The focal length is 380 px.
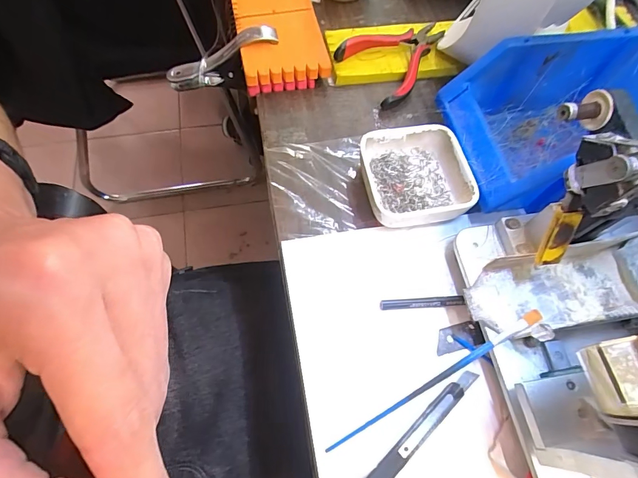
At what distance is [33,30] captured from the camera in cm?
57.0

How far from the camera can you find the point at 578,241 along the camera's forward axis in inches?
9.61

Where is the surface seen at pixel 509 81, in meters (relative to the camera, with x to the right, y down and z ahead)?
(0.157, -0.131, 0.312)

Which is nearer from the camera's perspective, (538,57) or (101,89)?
(538,57)

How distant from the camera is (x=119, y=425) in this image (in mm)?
93

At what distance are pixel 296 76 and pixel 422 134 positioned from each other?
13.3 cm

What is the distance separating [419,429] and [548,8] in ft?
1.024

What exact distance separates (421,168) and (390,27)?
169 millimetres

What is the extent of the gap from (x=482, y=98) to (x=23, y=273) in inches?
13.37

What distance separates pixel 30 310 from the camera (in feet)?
0.274

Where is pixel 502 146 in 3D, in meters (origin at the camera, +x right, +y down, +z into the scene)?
(0.166, -0.084, 0.339)

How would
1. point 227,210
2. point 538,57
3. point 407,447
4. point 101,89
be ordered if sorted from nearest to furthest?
point 407,447 < point 538,57 < point 101,89 < point 227,210

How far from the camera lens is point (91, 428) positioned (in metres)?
0.091

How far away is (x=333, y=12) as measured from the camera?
426 mm

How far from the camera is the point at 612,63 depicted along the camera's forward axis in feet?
1.016

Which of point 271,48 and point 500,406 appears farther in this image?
point 271,48

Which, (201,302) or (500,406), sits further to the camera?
(201,302)

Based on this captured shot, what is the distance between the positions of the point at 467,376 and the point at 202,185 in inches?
40.04

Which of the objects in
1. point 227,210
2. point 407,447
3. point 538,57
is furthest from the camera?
point 227,210

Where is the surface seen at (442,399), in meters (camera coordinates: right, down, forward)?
(0.082, 0.106, 0.249)

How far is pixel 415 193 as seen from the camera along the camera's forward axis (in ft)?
1.006

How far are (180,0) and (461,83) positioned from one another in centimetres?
55.2

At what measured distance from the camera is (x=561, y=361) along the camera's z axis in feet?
0.794
